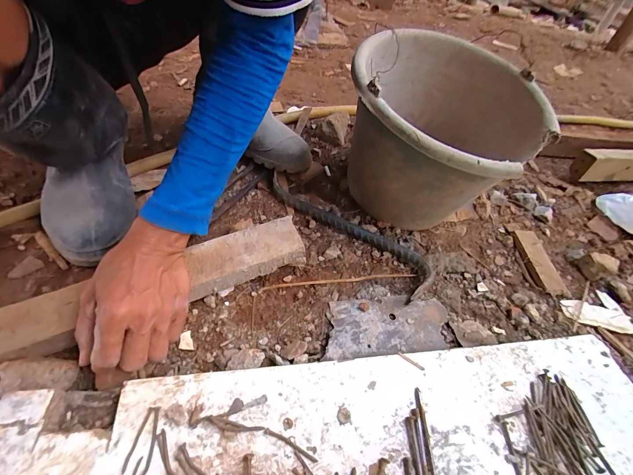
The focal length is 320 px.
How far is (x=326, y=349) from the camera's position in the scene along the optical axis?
0.359m

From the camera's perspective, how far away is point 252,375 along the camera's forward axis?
0.307 m

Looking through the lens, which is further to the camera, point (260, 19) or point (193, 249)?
point (193, 249)

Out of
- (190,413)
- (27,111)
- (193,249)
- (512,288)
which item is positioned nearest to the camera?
(27,111)

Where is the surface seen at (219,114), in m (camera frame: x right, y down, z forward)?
(-0.096, -0.122, 0.316)

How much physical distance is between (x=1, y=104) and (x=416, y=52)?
1.630 feet

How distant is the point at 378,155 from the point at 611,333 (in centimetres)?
40.6

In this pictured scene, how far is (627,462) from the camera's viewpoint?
28.3 centimetres

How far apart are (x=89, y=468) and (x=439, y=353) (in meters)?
0.329

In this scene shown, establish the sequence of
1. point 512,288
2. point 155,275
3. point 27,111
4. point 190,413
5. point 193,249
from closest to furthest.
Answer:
1. point 27,111
2. point 190,413
3. point 155,275
4. point 193,249
5. point 512,288

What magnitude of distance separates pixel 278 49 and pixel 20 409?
1.300ft

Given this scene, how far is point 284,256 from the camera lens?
39.3 centimetres

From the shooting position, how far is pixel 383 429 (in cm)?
29.0

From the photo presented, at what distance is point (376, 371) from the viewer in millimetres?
320

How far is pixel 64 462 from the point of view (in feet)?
0.827

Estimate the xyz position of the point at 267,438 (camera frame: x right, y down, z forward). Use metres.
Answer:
(-0.042, 0.174, 0.276)

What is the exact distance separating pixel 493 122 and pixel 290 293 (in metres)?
0.384

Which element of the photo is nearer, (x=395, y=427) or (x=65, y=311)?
(x=395, y=427)

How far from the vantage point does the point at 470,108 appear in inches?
19.74

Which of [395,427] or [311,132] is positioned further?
[311,132]

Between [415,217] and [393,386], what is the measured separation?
0.243 metres

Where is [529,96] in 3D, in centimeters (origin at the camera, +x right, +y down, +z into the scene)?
(27.9, -18.6, 41.9)

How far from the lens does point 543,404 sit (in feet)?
1.007
